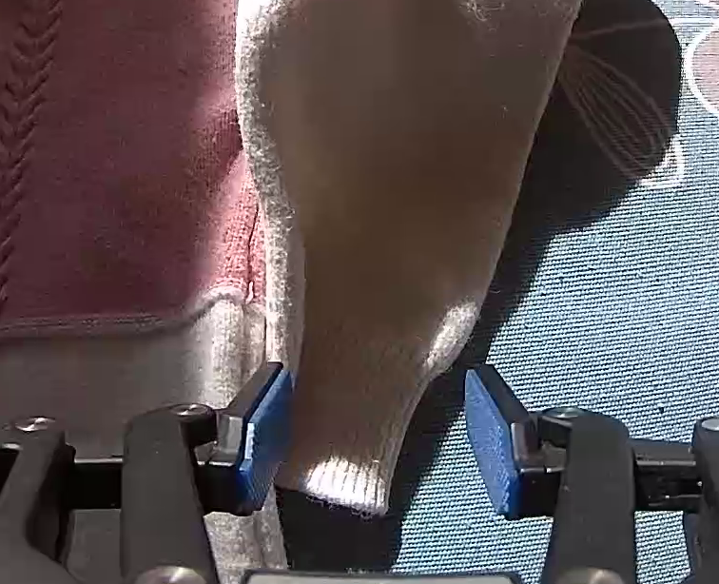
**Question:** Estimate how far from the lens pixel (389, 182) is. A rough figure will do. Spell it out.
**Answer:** one hundred seventy-eight millimetres

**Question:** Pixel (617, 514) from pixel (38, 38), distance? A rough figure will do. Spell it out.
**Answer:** two hundred seventy millimetres

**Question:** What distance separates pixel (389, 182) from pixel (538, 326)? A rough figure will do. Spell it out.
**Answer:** sixty-six millimetres

